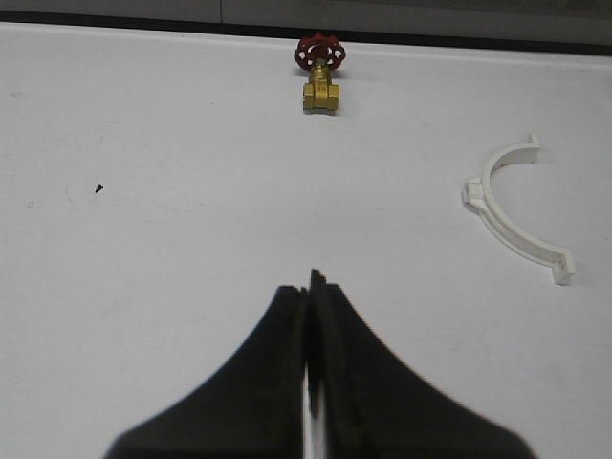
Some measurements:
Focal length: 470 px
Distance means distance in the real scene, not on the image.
Let me check the distance from point (224,282) to point (409,127). Roughly is fine.
It's about 9 inches.
Which object has the greater depth, point (394,360) or point (224,282)?
Looks like point (224,282).
Estimate the distance from the camera to point (409,127). Roughly is fine.
About 18 inches.
Depth reading at point (332,329)? Roughly is fine.
It's roughly 4 inches from the lens.
How much distance separates the camera from point (7,338)? Roughly is fine.
It's about 12 inches away.
For this image, determine the depth of point (145,153). Roughly is fine.
Looks like 16 inches.
What's the distance to point (178,213) from the camera position? Roughly is fine.
It's about 15 inches away.
how far apart point (178,213) and point (332,329)
Roughly is fine.
I get 12 inches.
